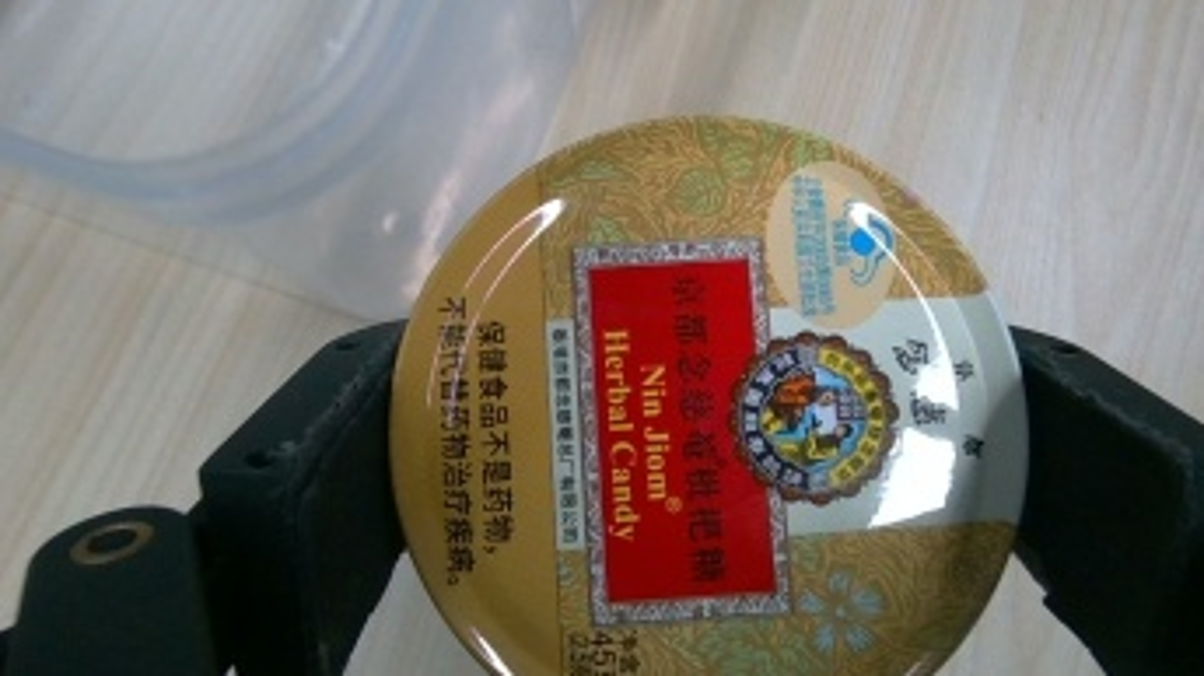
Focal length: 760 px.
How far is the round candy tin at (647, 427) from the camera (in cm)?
7.8
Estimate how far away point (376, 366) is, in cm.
8.3
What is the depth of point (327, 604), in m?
0.068
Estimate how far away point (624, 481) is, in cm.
7.7
